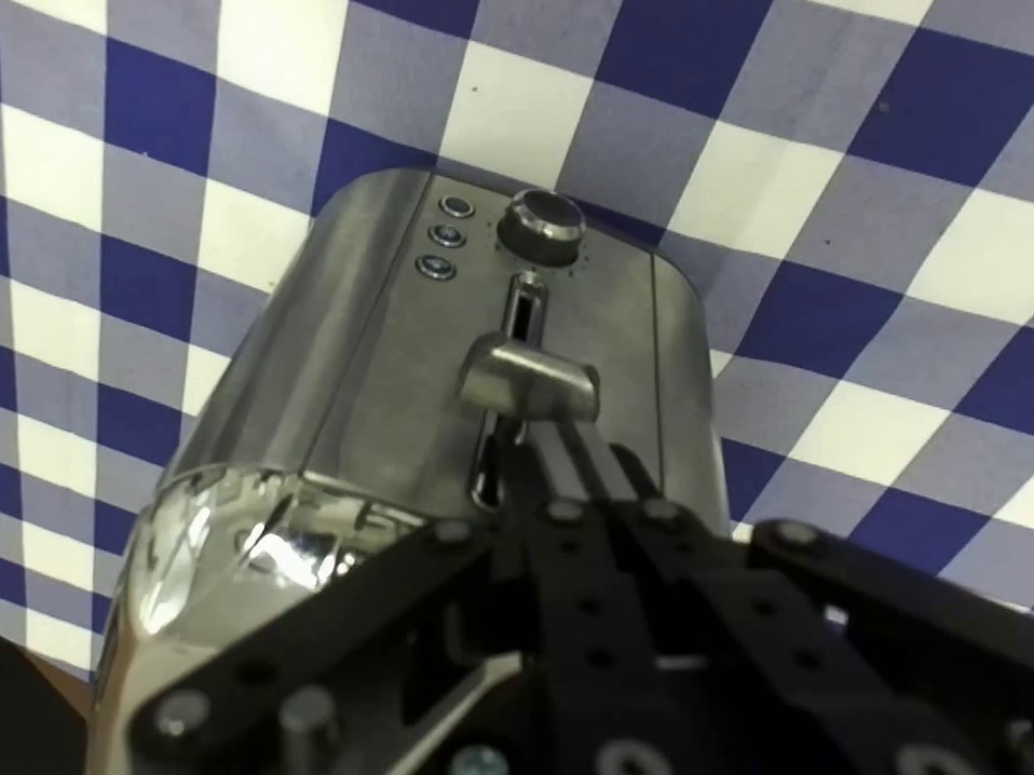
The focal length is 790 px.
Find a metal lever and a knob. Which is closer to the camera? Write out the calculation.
Metal lever: pixel (530, 380), depth: about 17.7 cm
Knob: pixel (545, 221), depth: about 24.7 cm
Depths: 17.7 < 24.7
Closer: metal lever
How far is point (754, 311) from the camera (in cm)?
30.5
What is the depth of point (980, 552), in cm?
34.5
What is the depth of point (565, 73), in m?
0.270
